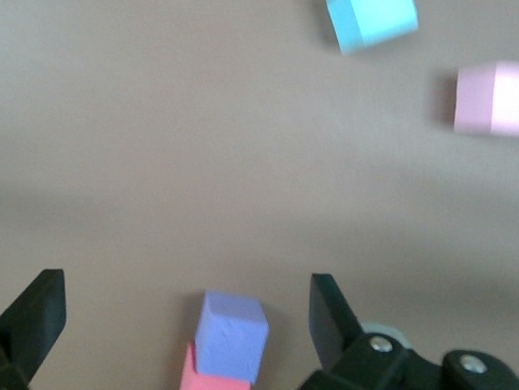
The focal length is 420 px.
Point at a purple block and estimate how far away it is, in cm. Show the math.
Position in the image: (230, 336)
Edge pixels: (197, 330), (265, 342)
Size in the image = √((265 − 197)² + (342 − 330)²) = 69 px
True size ≈ 6.9 cm
Depth = focal length × true size / size in the image = 420 × 6.9 / 69 = 42.0 cm
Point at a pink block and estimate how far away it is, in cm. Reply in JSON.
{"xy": [504, 94], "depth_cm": 41.6}
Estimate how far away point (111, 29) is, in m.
0.437
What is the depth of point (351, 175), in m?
0.466
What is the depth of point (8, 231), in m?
0.434
